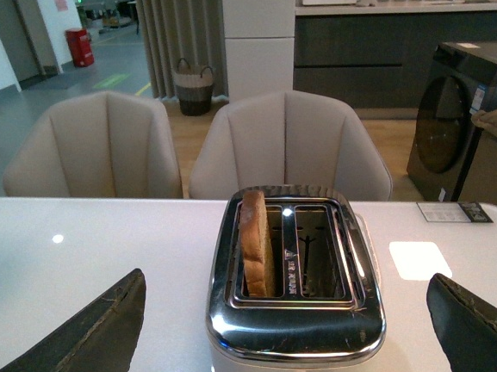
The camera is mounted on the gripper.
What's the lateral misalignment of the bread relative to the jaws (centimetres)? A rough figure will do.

Left by 1 cm.

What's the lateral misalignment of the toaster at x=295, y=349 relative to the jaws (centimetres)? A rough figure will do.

Right by 2 cm.

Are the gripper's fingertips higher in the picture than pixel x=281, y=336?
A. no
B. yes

B

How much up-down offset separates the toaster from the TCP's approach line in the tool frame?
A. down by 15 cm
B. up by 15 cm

A

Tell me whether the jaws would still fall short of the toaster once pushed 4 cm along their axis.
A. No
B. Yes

B

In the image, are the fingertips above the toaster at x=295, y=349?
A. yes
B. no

A

